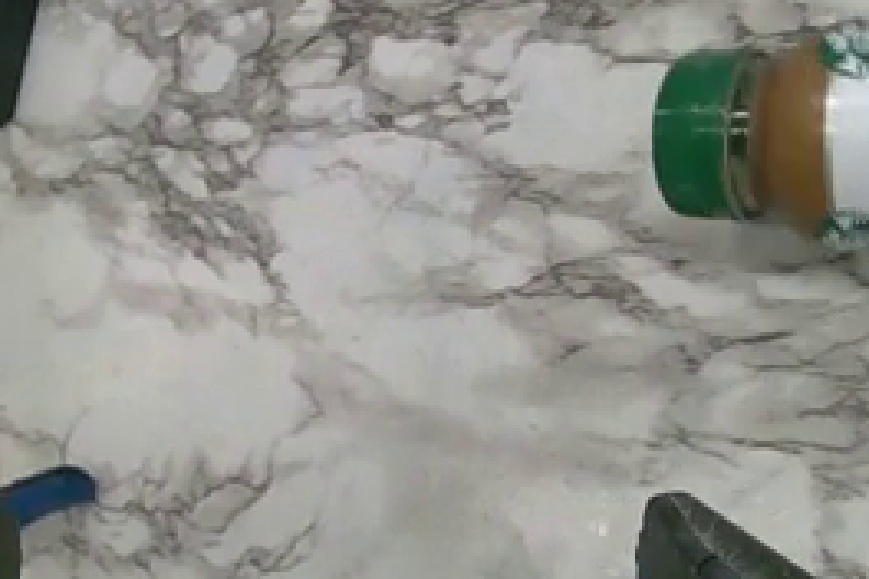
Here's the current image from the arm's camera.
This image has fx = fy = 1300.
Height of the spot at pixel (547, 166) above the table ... 0.0 centimetres
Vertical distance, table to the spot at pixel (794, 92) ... 5.3 centimetres
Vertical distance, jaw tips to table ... 18.0 centimetres
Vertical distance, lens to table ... 29.8 centimetres
